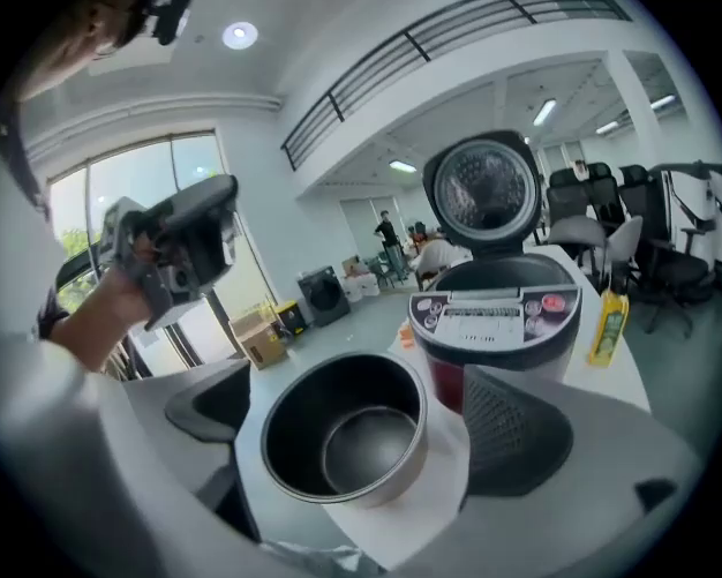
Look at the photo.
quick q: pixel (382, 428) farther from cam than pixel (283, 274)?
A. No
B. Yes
A. No
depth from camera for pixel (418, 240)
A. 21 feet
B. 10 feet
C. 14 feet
A. 21 feet
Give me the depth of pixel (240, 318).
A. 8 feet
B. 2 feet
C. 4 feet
A. 8 feet
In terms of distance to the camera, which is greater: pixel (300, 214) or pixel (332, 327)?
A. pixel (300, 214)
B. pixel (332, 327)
A. pixel (300, 214)
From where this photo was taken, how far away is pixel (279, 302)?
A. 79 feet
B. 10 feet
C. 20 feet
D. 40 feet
B. 10 feet
